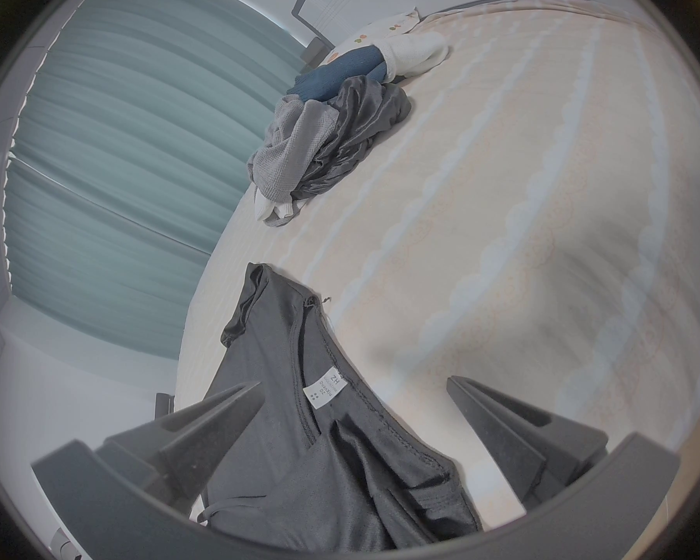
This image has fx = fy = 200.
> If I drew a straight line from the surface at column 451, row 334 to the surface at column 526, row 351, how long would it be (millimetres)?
41 mm or so.
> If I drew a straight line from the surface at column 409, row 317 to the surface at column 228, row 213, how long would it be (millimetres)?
1660 mm or so.
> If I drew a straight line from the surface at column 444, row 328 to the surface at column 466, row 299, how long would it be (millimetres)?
21 mm or so.
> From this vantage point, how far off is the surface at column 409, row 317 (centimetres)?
Roughly 12.9 cm.
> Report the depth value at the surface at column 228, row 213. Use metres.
About 1.362 m.
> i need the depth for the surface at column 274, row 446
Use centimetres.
It's 16.4 cm away.
